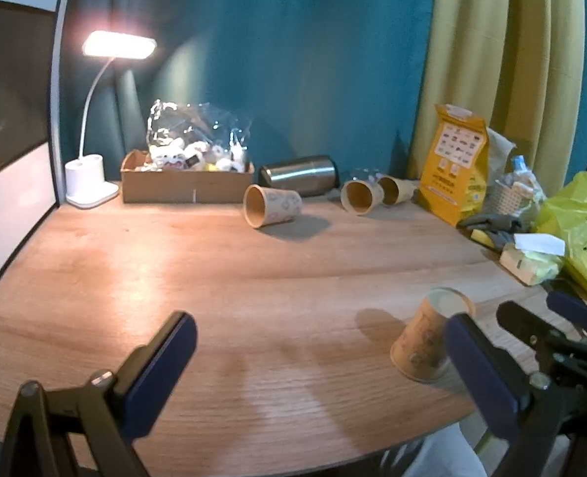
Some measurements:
Query: The spot at <174, 221>: how much farther than the spot at <80, 275>?
Result: about 15.3 centimeters
Query: The spot at <89, 253>: how much farther than the spot at <276, 371>?
Result: about 10.1 centimeters
Query: The spot at <396, 214>: how much farther than the spot at <243, 351>?
Result: about 35.5 centimeters
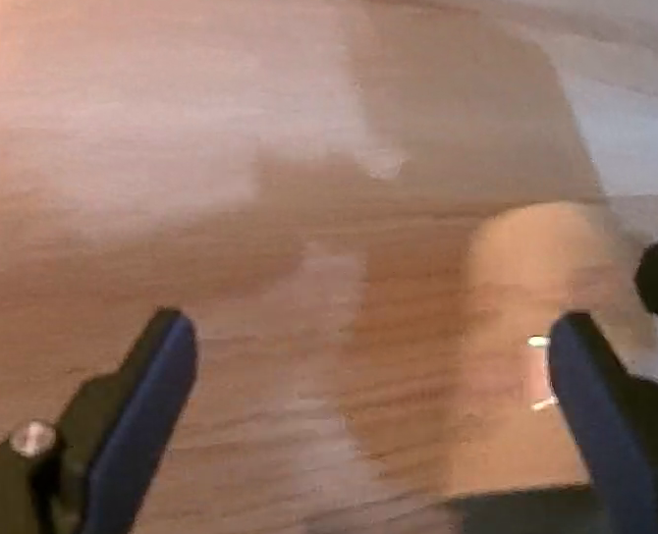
Query: The spot at <456, 195>: how much farther than the spot at <315, 439>?
Result: about 4.7 centimeters
Query: The spot at <285, 18>: how much farther than the spot at <280, 376>?
Result: about 4.4 centimeters
